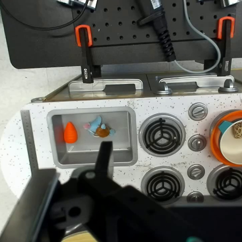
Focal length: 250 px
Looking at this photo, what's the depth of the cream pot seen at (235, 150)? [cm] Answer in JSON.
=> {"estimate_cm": 65.4}
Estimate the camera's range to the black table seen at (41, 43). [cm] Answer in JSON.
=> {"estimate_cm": 55.6}
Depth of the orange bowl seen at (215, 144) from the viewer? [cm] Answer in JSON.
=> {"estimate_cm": 64.8}
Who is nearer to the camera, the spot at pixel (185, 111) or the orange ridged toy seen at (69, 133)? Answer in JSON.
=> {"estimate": "spot at pixel (185, 111)"}
